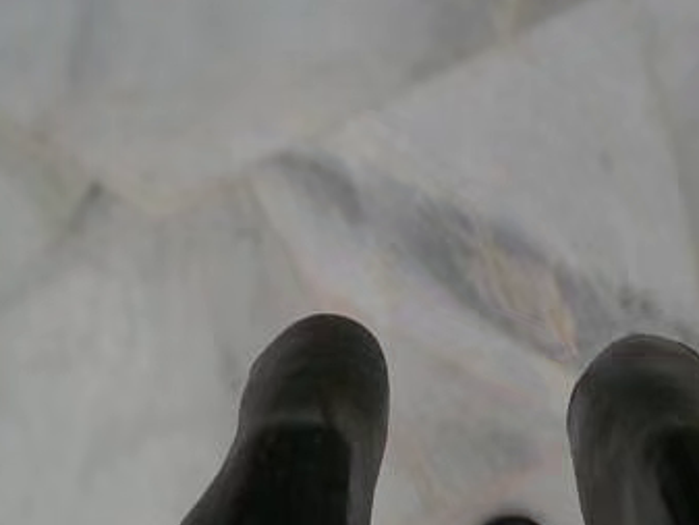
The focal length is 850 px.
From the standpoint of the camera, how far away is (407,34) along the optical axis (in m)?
0.722

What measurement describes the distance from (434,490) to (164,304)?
26.5 centimetres

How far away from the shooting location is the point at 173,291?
696 millimetres

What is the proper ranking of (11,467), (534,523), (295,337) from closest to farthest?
(295,337), (534,523), (11,467)

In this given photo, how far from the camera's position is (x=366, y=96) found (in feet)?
2.341

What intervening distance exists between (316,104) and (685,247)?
0.326 m

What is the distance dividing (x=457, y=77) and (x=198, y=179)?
23.1 centimetres

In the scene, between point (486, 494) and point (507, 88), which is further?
point (507, 88)

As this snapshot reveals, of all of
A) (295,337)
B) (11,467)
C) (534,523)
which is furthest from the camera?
(11,467)

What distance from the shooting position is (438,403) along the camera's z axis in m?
0.653

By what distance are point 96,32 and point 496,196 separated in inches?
14.54

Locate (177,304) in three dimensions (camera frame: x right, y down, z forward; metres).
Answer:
(-0.138, 0.035, 0.693)

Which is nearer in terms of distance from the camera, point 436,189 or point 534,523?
point 534,523

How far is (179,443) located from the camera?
67.2 cm

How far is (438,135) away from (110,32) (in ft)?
0.967

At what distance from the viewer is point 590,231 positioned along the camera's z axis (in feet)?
2.202

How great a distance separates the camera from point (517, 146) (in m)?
0.692

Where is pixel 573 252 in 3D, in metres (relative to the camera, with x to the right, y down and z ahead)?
(0.182, -0.008, 0.669)

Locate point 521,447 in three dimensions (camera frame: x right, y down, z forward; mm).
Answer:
(136, 145, 638)

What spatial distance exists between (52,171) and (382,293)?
29.5cm

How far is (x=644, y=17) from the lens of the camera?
0.707 metres

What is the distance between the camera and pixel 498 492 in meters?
0.632

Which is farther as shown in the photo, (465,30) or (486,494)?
(465,30)
